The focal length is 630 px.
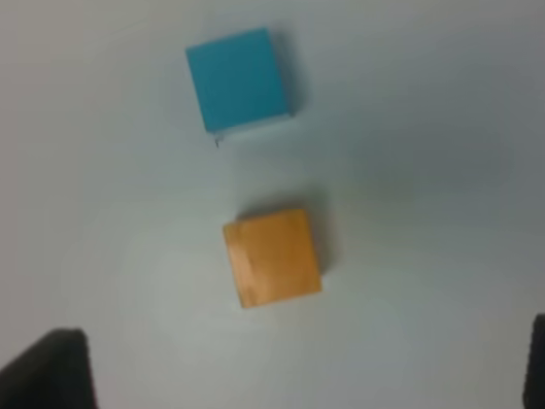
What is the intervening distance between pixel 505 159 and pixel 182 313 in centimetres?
19.5

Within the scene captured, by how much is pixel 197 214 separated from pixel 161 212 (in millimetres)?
20

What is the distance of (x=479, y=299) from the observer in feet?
1.114

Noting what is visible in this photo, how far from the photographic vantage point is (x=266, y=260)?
0.304 meters

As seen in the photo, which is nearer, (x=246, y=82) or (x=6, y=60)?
(x=246, y=82)

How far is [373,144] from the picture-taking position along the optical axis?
34.2cm

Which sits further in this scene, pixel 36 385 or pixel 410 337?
pixel 410 337

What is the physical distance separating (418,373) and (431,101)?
0.148m

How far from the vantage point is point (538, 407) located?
0.377 ft

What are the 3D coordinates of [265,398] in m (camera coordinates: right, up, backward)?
(-0.004, -0.107, -0.349)

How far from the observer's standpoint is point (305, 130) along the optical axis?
34.5 centimetres

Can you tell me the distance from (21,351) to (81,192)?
0.095 metres

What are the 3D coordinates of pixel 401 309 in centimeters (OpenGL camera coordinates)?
(7.0, -5.7, -34.2)

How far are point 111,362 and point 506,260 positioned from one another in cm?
22.3

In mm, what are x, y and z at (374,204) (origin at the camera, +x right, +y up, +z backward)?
(56, 0, -343)

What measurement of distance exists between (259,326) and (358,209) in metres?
0.084

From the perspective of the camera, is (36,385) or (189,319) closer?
(36,385)

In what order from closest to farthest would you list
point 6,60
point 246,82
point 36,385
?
point 36,385, point 246,82, point 6,60

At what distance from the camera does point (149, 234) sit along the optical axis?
0.351 meters

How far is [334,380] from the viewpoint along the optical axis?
34.6 centimetres

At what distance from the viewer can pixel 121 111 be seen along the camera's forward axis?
0.351 m

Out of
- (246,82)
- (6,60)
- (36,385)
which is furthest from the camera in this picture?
(6,60)

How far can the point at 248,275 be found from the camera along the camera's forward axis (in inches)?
12.02
